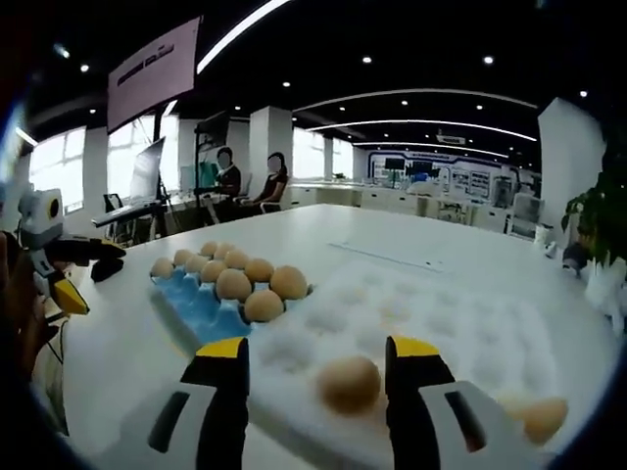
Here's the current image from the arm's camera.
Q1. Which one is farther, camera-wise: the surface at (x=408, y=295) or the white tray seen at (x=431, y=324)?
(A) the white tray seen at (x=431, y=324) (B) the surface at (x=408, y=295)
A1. B

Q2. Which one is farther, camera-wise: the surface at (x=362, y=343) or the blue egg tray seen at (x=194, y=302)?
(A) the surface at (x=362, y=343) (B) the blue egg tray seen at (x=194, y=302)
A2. B

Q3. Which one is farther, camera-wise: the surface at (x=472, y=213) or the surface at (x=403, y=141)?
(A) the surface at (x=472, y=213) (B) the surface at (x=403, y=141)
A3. B

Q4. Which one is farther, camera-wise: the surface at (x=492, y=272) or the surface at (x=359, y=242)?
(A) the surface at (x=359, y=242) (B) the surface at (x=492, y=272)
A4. A

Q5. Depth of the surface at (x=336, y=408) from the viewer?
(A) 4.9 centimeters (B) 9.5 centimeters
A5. B

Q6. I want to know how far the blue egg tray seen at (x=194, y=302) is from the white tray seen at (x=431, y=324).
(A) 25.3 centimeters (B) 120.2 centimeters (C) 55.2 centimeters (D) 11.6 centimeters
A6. A

